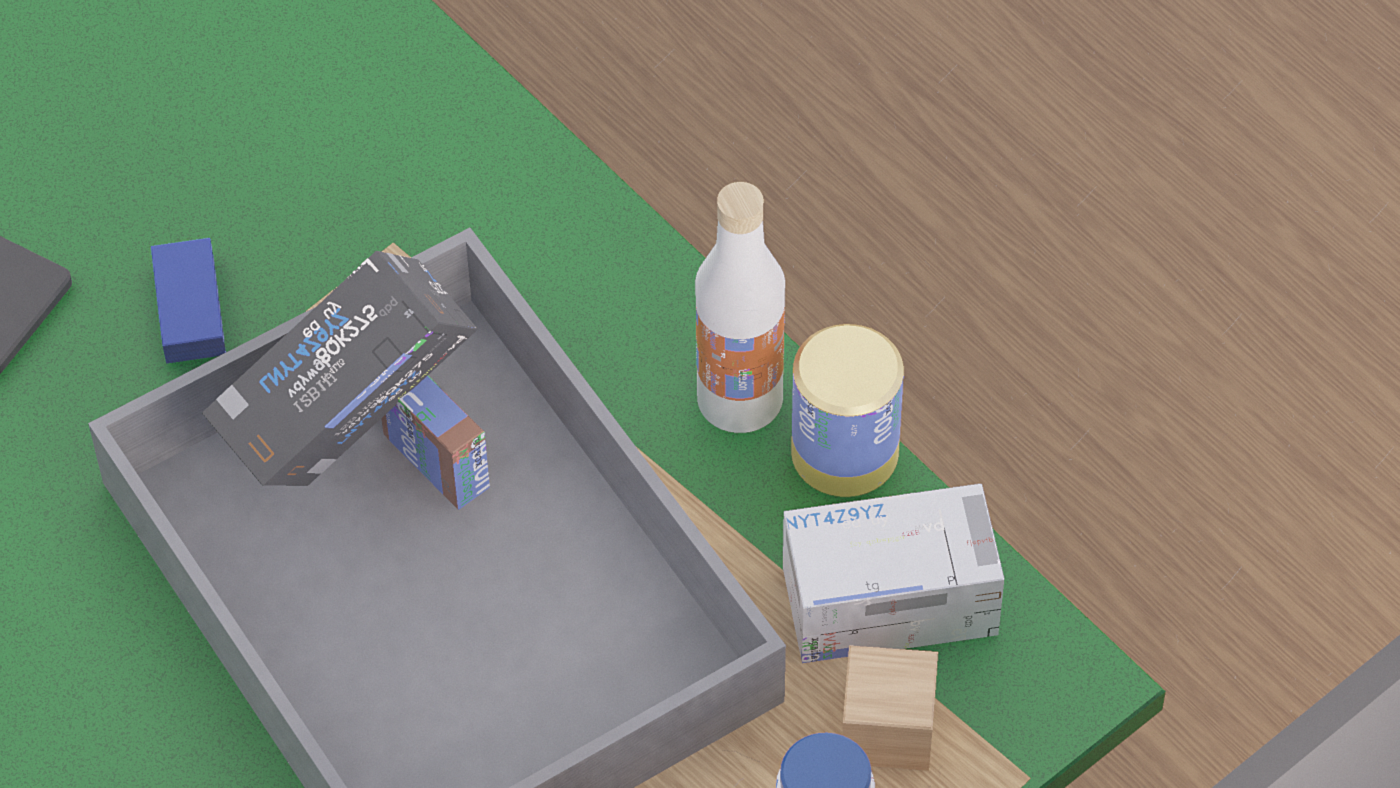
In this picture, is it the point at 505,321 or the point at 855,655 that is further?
the point at 505,321

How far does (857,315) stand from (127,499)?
127.3cm

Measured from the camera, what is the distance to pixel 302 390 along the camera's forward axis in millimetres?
2618

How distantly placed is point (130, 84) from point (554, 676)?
600 mm

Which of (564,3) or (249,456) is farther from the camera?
(564,3)

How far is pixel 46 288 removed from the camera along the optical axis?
9.273 feet

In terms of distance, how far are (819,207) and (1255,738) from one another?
706 mm

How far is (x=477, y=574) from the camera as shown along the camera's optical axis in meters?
2.702

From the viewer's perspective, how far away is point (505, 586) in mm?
2697

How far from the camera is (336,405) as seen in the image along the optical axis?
2.612 metres

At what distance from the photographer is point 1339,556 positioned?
3.682 meters

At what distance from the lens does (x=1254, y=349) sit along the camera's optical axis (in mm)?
3811

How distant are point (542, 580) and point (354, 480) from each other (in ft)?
0.506

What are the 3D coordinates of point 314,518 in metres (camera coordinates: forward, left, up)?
(2.728, 0.264, -0.085)

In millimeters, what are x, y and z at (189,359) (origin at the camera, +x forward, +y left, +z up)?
(2804, 359, 24)

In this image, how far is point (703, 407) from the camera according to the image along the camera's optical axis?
2.768m

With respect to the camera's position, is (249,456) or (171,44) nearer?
(249,456)
